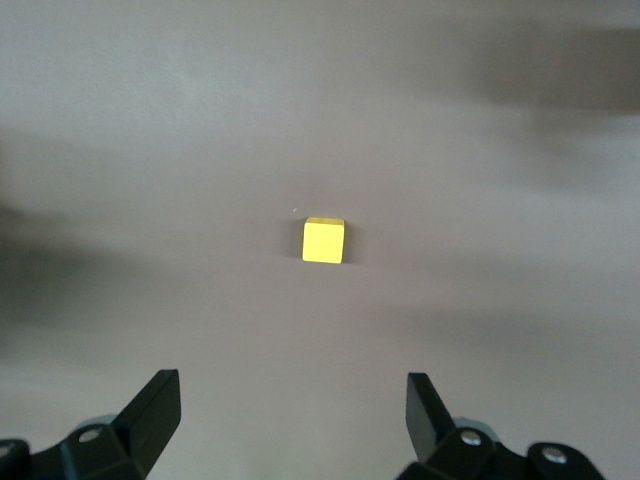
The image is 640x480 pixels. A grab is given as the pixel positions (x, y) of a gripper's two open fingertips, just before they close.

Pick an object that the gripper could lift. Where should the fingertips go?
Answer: [[298, 236], [351, 239]]

